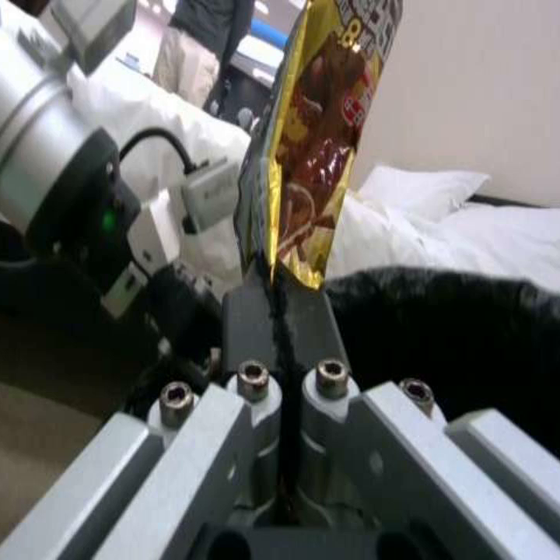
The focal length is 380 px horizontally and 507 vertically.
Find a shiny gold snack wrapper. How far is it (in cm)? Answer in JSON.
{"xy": [342, 40], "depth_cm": 14.2}
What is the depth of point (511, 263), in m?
1.045
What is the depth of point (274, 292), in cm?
13.4
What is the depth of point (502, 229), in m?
1.119
